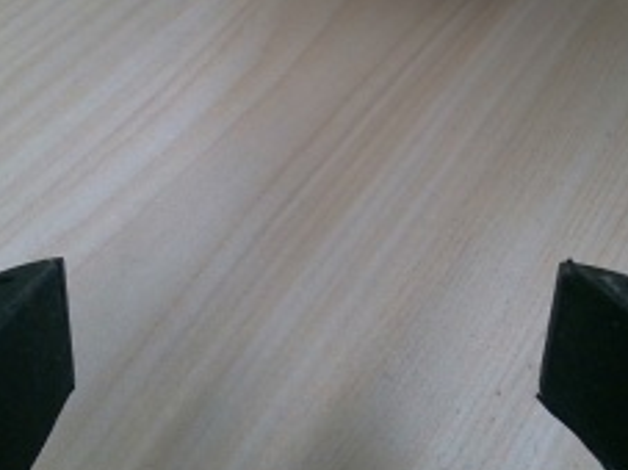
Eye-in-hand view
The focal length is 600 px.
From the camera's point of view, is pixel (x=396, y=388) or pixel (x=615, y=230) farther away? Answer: pixel (x=615, y=230)
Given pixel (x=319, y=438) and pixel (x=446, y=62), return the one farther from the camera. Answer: pixel (x=446, y=62)
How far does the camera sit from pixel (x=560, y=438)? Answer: about 14.4 cm
